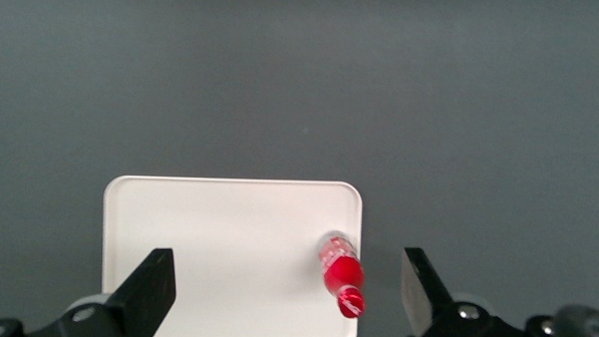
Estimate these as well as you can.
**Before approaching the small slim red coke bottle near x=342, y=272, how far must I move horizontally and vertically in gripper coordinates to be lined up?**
0.048 metres right and 0.161 metres down

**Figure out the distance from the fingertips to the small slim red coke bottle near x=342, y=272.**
0.327 metres

